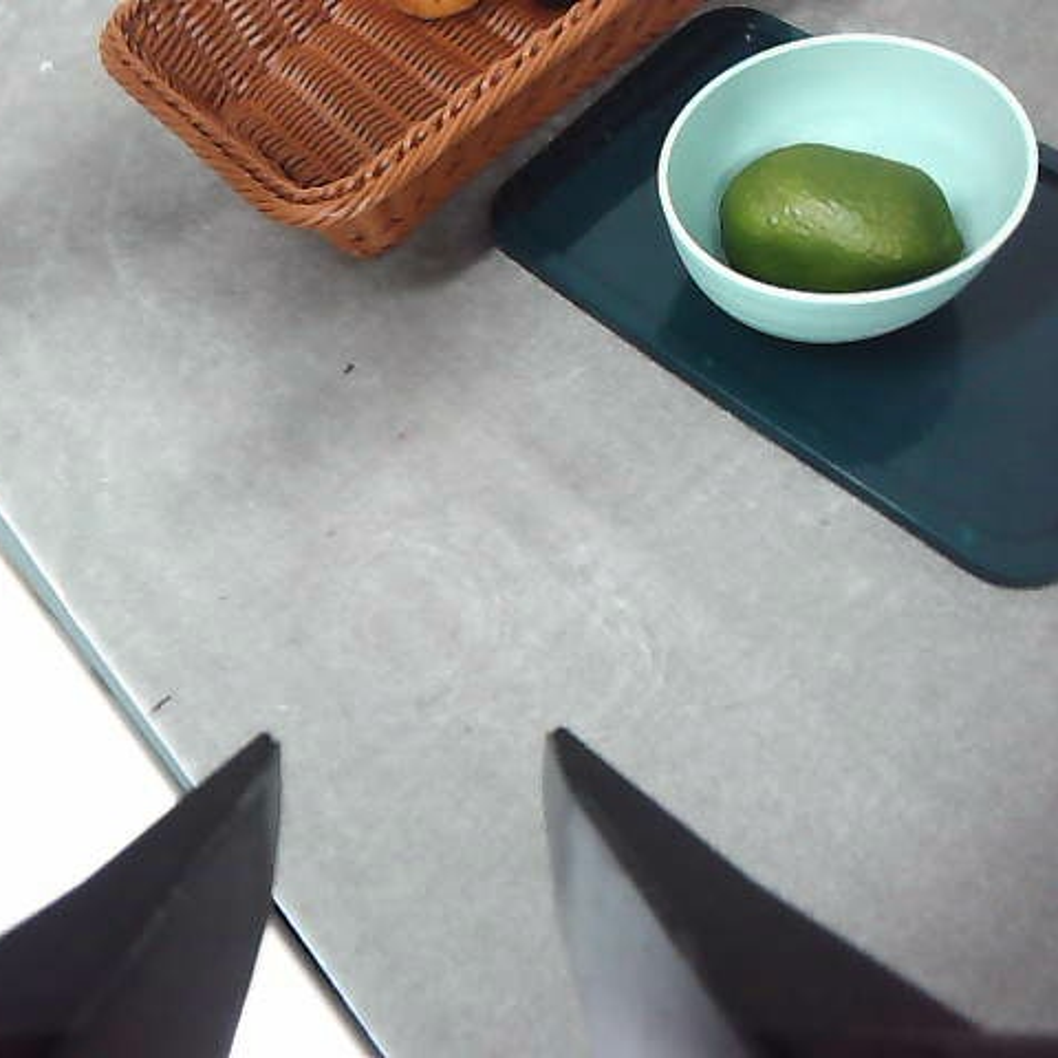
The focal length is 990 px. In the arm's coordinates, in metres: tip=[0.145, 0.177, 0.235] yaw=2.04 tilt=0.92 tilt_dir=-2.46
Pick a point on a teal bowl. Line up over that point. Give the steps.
Teal bowl: at (876, 93)
Where the gripper would land: (593, 961)
Error right in the image ≈ 0.134 m
Error up in the image ≈ 0.286 m
Image right, in the arm's axes = (cos(yaw), sin(yaw)) = (cos(2.04), sin(2.04)) = (-0.452, 0.892)
Image up, in the arm's axes = (-sin(yaw), cos(yaw)) = (-0.892, -0.452)
Move = error right × image right + error up × image up = 0.134 × (-0.452, 0.892) + 0.286 × (-0.892, -0.452) = (-0.316, -0.010) m
Target = tip + move = (0.145, 0.177) + (-0.316, -0.010) = (-0.171, 0.167) m
Distance to move = √((-0.316)² + (-0.010)²) = 0.316 m
Already lined up (within 0.02 m)? 0.316 ≥ 0.02, so no
